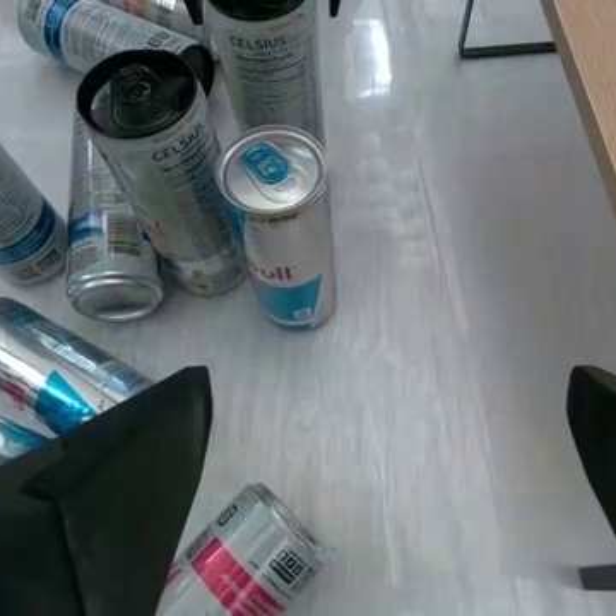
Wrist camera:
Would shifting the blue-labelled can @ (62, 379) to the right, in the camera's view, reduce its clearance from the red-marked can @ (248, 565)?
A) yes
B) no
A
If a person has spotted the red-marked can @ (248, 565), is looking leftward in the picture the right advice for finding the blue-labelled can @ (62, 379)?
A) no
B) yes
B
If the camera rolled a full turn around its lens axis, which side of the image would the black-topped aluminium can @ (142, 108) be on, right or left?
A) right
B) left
B
